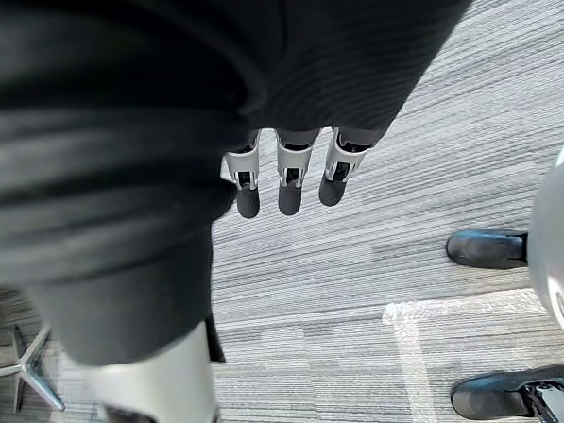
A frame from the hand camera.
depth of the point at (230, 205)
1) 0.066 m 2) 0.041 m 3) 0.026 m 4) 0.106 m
1) 0.066 m

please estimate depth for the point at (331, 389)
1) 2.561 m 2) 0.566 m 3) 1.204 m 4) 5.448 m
2) 0.566 m

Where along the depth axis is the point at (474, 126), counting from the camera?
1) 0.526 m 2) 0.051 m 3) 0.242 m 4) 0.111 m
1) 0.526 m

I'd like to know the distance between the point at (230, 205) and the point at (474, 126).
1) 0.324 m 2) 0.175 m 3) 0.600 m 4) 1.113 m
3) 0.600 m

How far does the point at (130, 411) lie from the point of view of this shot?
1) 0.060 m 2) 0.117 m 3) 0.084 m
1) 0.060 m

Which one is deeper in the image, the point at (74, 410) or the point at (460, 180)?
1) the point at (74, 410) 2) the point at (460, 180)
1) the point at (74, 410)

